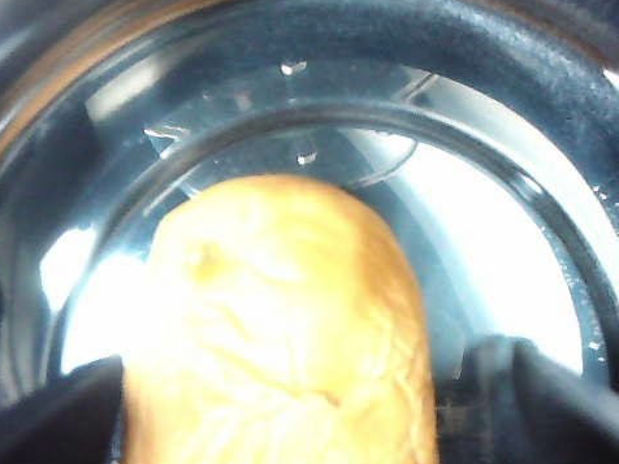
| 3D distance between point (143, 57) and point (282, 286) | 6.4 centimeters |
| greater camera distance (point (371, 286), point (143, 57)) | point (143, 57) |
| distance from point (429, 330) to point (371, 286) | 6.1 centimeters |
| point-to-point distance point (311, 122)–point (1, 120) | 6.5 centimeters |
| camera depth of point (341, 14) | 12.0 centimeters |
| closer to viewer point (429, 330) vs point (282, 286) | point (282, 286) |
